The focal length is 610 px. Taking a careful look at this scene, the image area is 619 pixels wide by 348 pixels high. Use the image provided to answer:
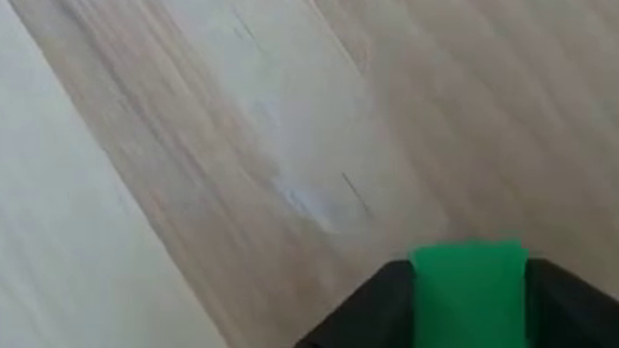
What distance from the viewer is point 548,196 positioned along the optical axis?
85 millimetres

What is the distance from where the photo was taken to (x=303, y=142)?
92 millimetres

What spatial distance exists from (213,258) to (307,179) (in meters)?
0.019

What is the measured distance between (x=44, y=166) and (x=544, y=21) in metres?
0.078

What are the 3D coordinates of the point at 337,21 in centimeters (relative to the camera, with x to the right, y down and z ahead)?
(0.4, -2.3, 9.0)

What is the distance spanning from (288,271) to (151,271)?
0.021 m

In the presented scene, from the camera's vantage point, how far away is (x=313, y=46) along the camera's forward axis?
0.091 m

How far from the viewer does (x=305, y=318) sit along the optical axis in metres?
0.093

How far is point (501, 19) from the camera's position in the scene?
0.086 meters

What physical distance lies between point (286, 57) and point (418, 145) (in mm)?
24

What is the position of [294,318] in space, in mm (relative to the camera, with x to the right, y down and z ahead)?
(-2, 22, 94)

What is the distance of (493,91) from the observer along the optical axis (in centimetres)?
8.6

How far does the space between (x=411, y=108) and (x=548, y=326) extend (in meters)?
0.038

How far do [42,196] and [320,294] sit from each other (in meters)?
0.045

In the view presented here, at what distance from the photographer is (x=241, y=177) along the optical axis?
94 millimetres

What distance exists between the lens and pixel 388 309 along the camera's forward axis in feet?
0.271

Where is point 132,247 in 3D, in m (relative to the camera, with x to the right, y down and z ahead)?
(-0.026, 0.011, 0.098)

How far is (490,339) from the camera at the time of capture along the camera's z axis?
8.9 cm
